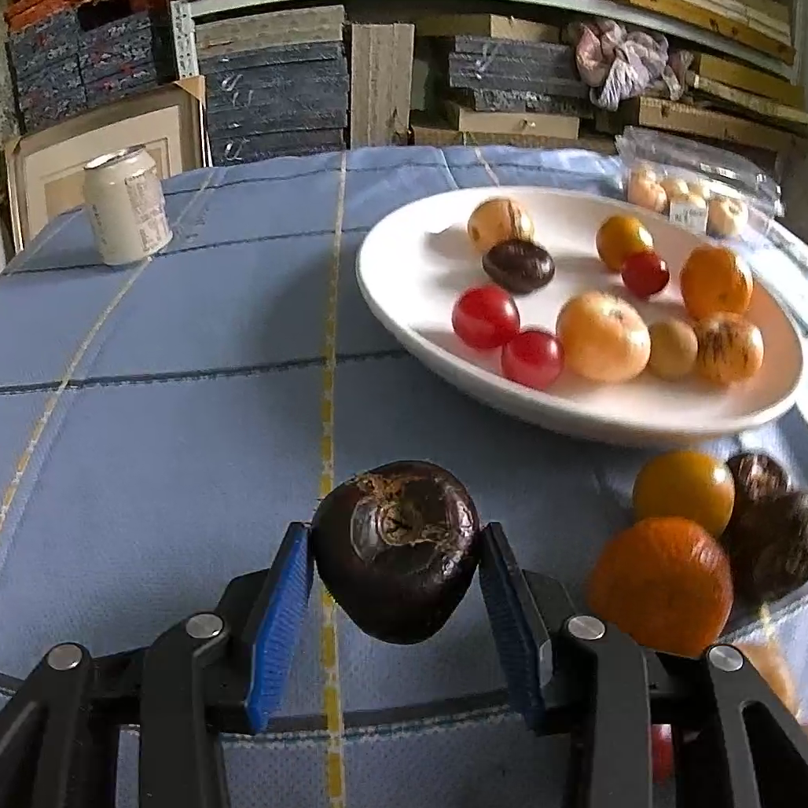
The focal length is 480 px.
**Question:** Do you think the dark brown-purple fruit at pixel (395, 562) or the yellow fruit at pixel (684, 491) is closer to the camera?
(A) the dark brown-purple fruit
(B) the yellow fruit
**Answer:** (A)

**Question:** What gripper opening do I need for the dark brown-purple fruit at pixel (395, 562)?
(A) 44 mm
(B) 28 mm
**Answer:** (A)

